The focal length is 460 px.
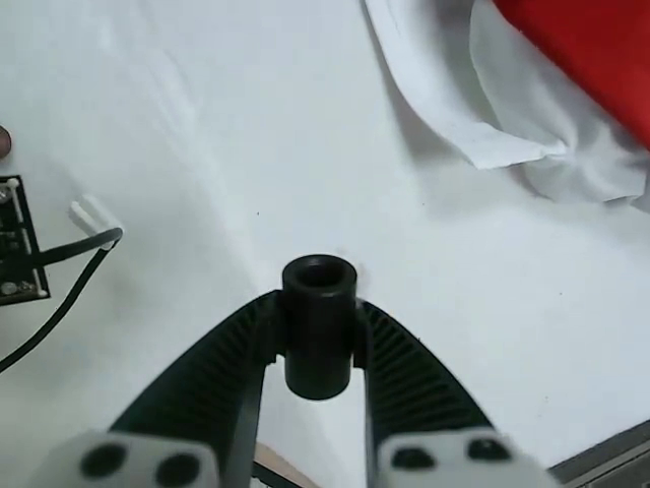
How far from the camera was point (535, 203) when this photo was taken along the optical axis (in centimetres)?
24.4

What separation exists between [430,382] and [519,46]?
0.172 meters

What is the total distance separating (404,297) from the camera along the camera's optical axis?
24.5 cm

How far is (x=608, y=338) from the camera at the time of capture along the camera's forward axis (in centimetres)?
25.8

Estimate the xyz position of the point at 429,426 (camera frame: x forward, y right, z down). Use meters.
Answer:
(0.084, 0.018, 0.033)

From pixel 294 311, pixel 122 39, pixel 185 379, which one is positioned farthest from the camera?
pixel 122 39

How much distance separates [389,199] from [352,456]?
0.143 m

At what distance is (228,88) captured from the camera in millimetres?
226

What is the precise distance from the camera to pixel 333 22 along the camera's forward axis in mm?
226

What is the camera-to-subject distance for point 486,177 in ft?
0.789

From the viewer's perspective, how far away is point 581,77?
7.71 inches

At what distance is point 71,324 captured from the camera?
0.234 metres

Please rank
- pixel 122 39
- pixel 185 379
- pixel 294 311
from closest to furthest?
pixel 185 379
pixel 294 311
pixel 122 39

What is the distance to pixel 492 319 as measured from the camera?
0.824 feet

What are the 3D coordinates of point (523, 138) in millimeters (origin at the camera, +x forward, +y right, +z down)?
(224, 93, -51)

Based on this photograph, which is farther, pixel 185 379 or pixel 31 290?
pixel 31 290

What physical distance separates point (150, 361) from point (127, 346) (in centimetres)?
1.4

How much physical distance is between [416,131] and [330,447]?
17.6 centimetres

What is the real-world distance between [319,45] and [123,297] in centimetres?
16.0

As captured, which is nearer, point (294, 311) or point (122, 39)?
point (294, 311)

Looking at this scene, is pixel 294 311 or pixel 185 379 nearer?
pixel 185 379

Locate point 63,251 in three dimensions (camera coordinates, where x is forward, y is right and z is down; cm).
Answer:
(22.8, -13.4, 0.4)
